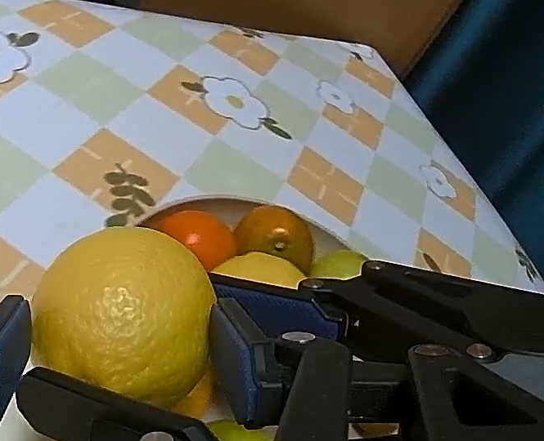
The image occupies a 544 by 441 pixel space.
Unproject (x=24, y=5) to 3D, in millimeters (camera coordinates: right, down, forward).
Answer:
(-171, -153, 386)

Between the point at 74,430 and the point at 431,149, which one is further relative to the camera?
the point at 431,149

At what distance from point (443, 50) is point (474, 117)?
3.31 inches

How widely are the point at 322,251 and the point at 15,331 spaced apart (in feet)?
0.77

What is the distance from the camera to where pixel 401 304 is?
18.4 cm

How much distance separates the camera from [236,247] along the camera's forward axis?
0.971 ft

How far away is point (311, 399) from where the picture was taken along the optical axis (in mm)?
86

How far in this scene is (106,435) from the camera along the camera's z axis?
121 millimetres

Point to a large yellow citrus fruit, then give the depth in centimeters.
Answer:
(124,316), 14.1 centimeters

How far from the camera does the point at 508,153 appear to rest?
669 millimetres

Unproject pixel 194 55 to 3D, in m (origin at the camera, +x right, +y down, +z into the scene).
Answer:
(-0.057, -0.125, 0.451)

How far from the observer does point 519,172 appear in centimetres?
65.8

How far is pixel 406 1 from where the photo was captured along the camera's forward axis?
0.64 m

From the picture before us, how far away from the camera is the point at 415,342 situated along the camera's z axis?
6.42 inches

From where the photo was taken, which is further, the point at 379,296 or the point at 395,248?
the point at 395,248

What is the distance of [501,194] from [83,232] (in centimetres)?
53.1

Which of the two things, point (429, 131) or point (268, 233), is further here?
point (429, 131)

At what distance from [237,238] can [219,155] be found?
10.0 centimetres
